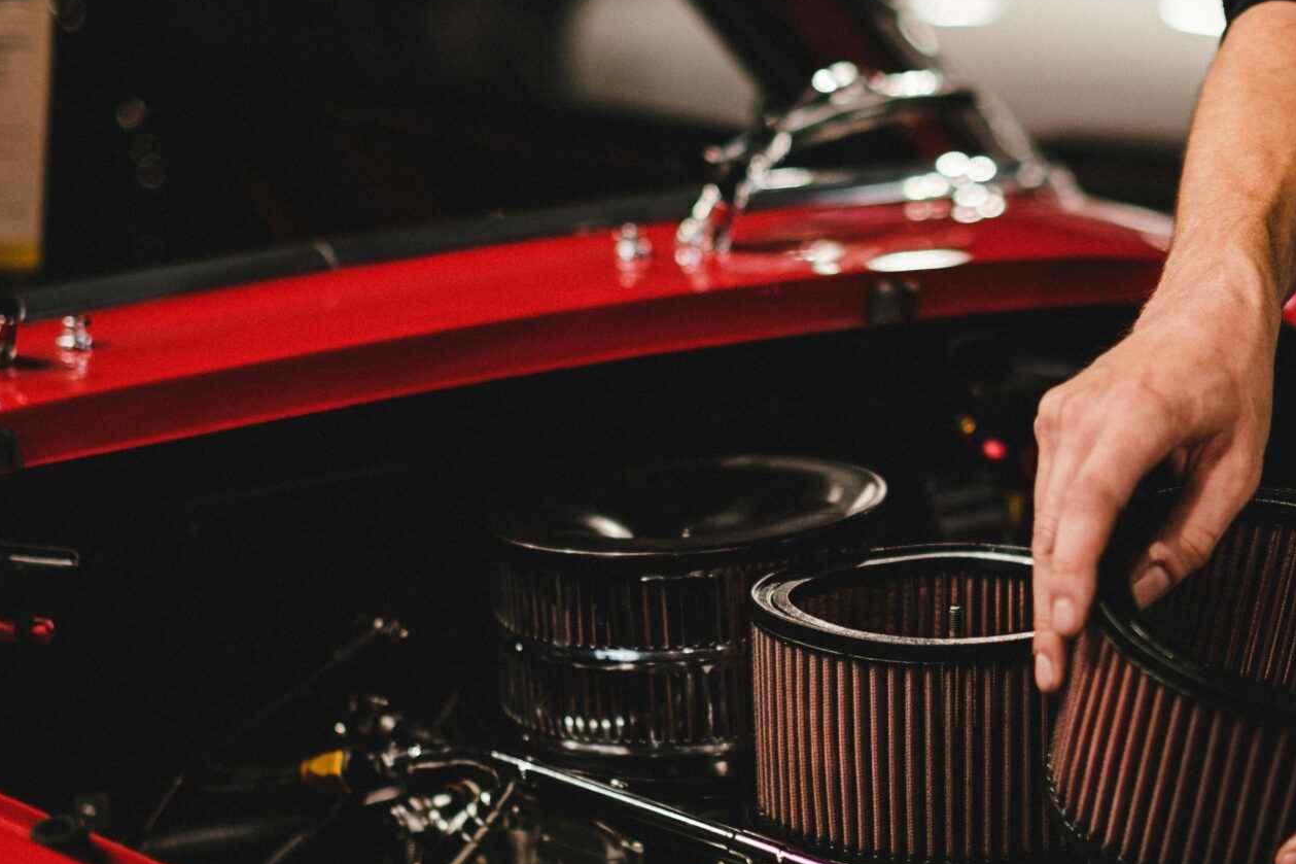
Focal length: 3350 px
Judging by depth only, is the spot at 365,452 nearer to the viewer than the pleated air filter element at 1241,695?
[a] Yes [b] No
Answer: b
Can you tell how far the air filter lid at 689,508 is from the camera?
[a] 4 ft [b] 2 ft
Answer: a
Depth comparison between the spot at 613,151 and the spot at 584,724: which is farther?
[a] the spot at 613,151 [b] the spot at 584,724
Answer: a
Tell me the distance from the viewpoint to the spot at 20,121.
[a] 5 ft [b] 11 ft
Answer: a
